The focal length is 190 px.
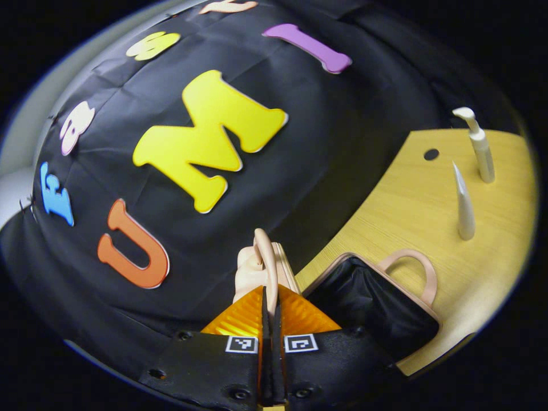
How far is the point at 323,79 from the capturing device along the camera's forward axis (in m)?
0.362

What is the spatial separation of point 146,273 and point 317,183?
0.581 m

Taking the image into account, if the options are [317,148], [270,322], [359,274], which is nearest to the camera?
[270,322]

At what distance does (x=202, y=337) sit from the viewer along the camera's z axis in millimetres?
56

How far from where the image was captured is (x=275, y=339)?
0.066 meters

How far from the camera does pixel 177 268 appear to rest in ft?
1.428

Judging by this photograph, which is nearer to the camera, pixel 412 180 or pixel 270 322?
pixel 270 322

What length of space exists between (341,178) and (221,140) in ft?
1.024

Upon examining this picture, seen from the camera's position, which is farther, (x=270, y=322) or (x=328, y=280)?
(x=328, y=280)

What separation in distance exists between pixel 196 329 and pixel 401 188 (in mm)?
849

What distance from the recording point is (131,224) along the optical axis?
395mm

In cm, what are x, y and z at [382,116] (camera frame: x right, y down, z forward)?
(32.1, -30.0, 40.6)

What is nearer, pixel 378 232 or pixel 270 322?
pixel 270 322

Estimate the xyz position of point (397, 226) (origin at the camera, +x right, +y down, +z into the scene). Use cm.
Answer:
(27.7, 5.2, 33.8)

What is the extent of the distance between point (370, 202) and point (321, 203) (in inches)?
6.06

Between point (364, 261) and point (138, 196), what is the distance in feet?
1.846

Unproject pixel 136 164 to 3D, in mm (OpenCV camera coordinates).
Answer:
(-367, -127, 368)

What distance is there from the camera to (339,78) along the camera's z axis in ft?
1.190

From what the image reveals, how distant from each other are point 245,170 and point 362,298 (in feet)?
1.316

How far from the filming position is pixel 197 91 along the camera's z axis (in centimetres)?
34.6

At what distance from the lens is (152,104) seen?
0.336m

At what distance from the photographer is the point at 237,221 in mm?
428

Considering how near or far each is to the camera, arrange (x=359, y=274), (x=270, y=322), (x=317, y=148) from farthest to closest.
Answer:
(x=317, y=148), (x=359, y=274), (x=270, y=322)
